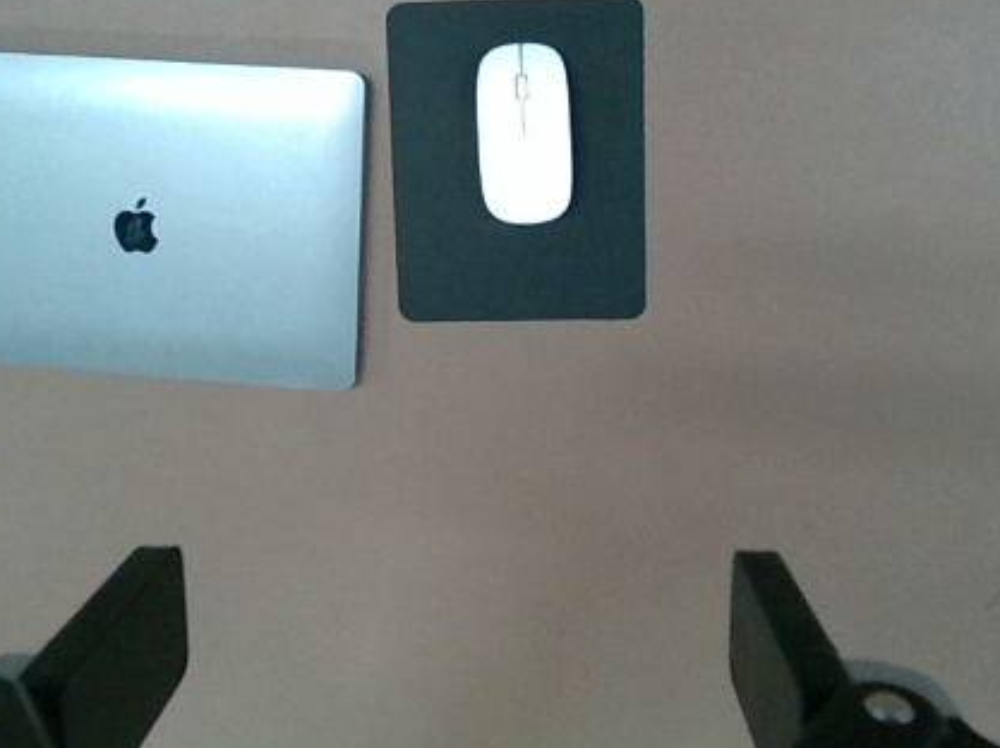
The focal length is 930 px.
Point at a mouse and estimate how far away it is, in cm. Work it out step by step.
Position in the image: (521, 75)
Edge pixels: (525, 44), (525, 224)
Span in pixels = 224 - 44 = 180 px
Physical span ≈ 11.2 cm
Distance = focal length × physical span / span in pixels = 930 × 11.2 / 180 = 57.9 cm
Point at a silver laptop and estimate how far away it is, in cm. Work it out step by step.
Position in the image: (128, 214)
Edge pixels: (125, 372), (143, 61)
Span in pixels = √((143 - 125)² + (372 - 61)²) = 312 px
Physical span ≈ 21.0 cm
Distance = focal length × physical span / span in pixels = 930 × 21.0 / 312 = 62.6 cm
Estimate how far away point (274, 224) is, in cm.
60.9
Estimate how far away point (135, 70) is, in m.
0.601
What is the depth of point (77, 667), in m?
0.115
